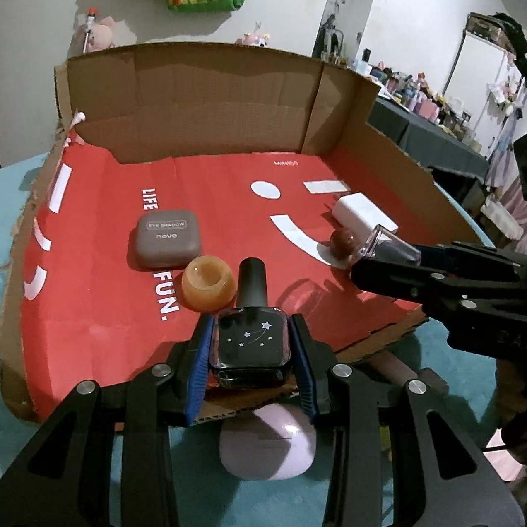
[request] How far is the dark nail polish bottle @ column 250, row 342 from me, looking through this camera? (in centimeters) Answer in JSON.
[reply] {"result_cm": 10.4}
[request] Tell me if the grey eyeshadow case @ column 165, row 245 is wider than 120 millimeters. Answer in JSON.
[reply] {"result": false}
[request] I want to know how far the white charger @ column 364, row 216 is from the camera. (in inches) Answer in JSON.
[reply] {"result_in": 8.9}
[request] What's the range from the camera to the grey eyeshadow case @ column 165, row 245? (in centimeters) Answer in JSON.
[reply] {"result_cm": 17.0}
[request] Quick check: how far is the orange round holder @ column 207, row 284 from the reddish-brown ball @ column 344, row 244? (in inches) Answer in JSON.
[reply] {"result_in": 4.6}
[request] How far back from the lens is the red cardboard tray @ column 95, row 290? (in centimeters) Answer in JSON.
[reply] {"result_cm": 14.4}
